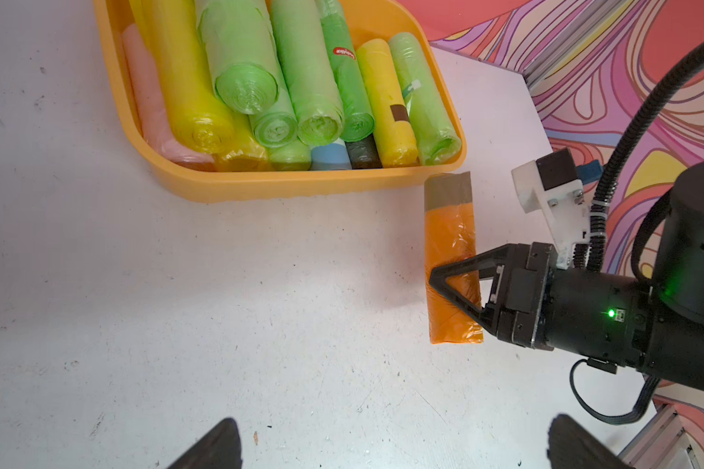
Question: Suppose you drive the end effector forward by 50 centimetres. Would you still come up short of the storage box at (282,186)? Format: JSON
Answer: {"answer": false}

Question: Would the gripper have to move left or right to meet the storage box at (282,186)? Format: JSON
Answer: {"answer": "left"}

